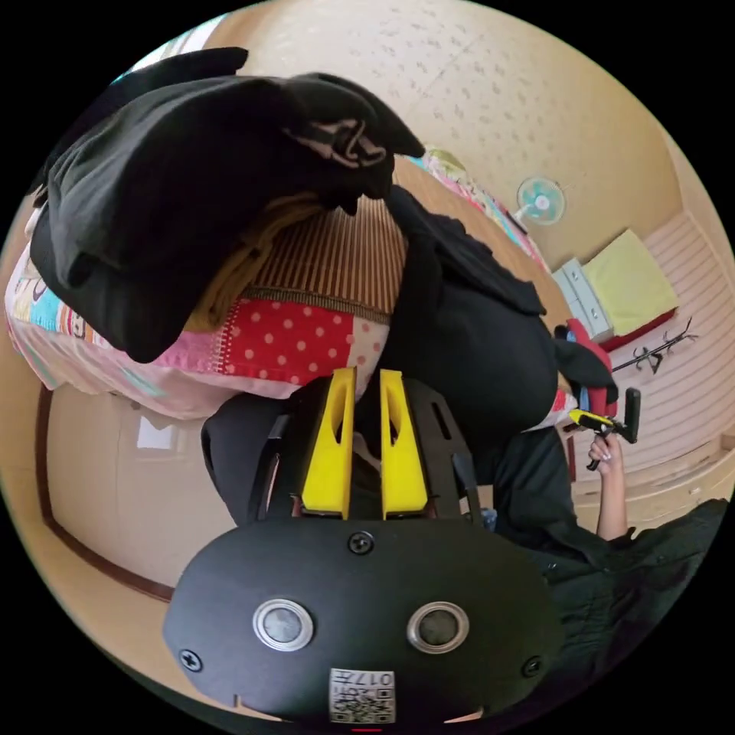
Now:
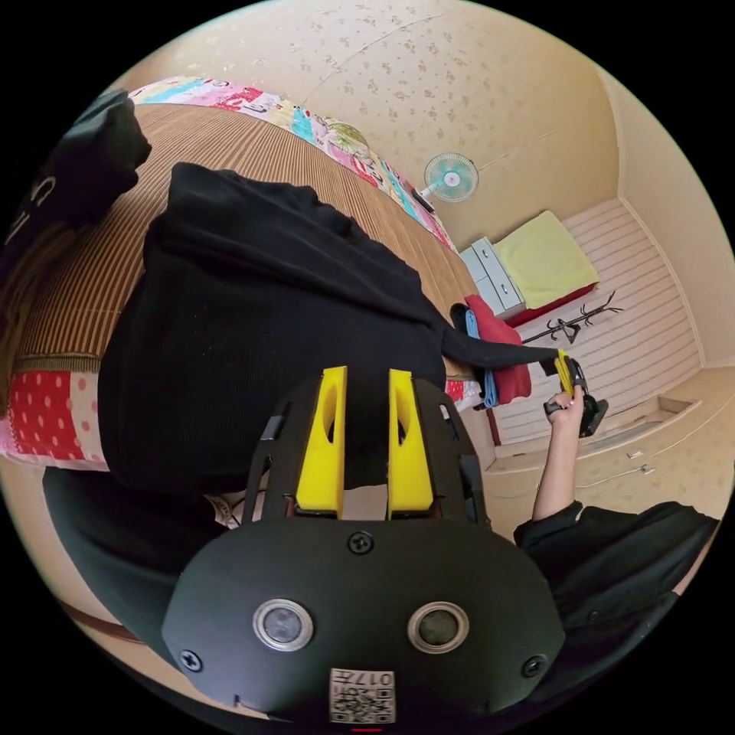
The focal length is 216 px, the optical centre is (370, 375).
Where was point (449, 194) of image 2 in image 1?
[540, 216]
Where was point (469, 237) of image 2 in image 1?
[560, 259]
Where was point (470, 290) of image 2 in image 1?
[566, 312]
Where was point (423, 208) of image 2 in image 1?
[519, 231]
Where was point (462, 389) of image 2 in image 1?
[564, 400]
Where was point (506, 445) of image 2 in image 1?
[581, 480]
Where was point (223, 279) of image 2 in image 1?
[449, 285]
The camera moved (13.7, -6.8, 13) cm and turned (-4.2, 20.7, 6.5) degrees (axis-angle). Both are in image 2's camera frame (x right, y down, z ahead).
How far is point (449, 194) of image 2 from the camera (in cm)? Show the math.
Same point in image 1: (540, 216)
Lens distortion: too large to triangulate
Depth: about 122.0 cm
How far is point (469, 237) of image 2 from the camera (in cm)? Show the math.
Same point in image 1: (560, 259)
Lens distortion: too large to triangulate
Depth: about 207.1 cm
